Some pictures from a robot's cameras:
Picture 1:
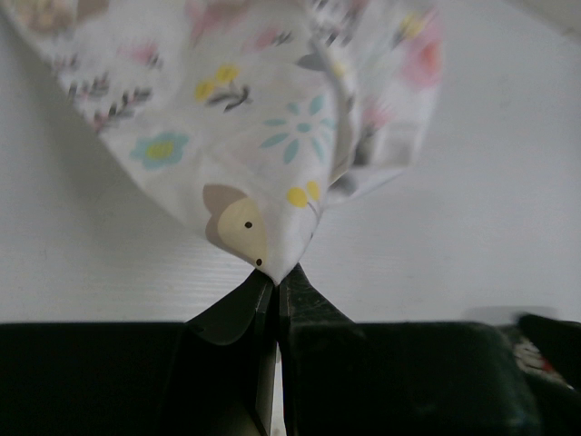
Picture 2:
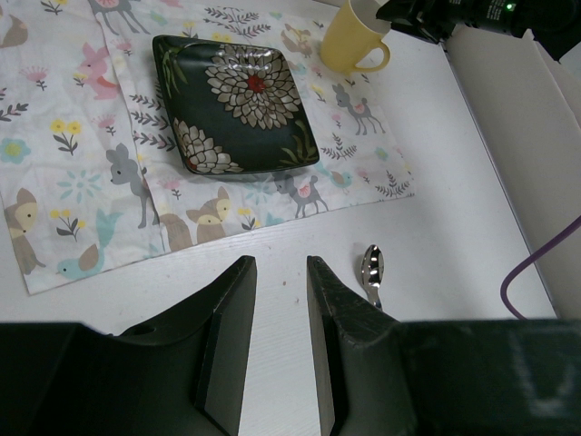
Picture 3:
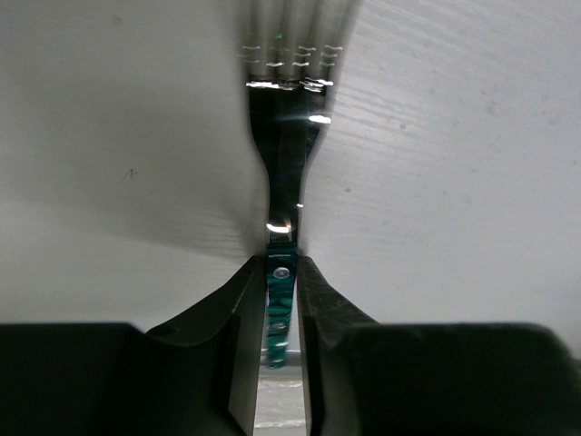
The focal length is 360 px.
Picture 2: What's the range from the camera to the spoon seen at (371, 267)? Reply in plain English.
The z-distance from the camera to the spoon seen at (371, 267) is 47.4 cm.
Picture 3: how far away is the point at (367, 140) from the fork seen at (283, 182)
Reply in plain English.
From the fork seen at (283, 182) to the point at (367, 140) it is 2.9 cm.
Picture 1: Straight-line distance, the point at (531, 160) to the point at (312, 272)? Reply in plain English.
Straight-line distance, the point at (531, 160) to the point at (312, 272): 36.1 cm.
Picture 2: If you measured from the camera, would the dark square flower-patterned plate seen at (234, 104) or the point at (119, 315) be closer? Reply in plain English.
In the comparison between the dark square flower-patterned plate seen at (234, 104) and the point at (119, 315), the closer to the camera is the point at (119, 315).
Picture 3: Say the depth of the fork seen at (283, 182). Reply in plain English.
From the lens, the fork seen at (283, 182) is about 11.5 cm away.
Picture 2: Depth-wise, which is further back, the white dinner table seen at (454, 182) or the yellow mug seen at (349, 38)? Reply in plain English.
Ranking the white dinner table seen at (454, 182) and the yellow mug seen at (349, 38) by depth, the farther comes out as the white dinner table.
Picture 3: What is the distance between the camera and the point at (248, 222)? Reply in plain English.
Relative to the camera, the point at (248, 222) sits at a depth of 13.0 cm.
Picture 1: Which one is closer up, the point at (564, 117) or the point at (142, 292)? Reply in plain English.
Of the point at (564, 117) and the point at (142, 292), nearest the camera position is the point at (142, 292).
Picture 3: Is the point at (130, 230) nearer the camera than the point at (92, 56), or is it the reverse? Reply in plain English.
Checking the point at (130, 230) against the point at (92, 56), the one with less depth is the point at (92, 56).
